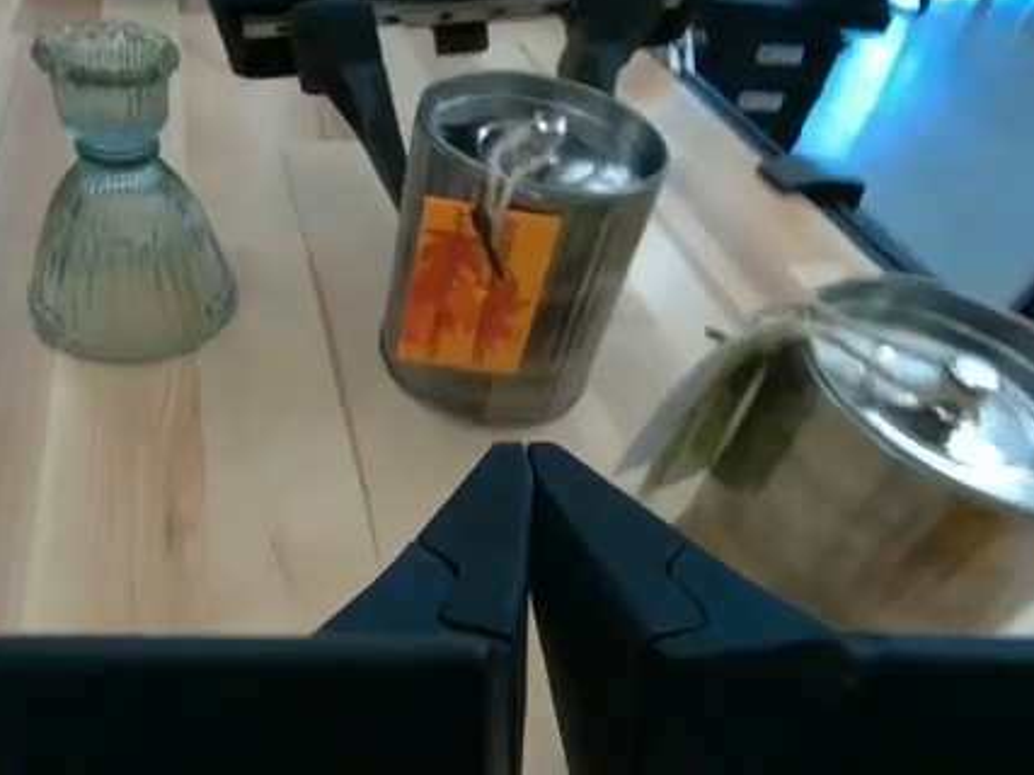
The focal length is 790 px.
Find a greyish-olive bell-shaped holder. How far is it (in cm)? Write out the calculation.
Location: (119, 209)
Opposite edges: (131, 23), (131, 362)
Apparent span = 362 - 23 = 339 px
Real span: about 10.9 cm
Distance = focal length * real span / apparent span = 790 * 10.9 / 339 = 25.4 cm
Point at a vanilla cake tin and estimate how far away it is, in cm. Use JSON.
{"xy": [938, 449], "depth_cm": 16.4}
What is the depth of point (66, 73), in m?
0.221
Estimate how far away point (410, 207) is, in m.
0.238
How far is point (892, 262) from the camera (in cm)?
40.8
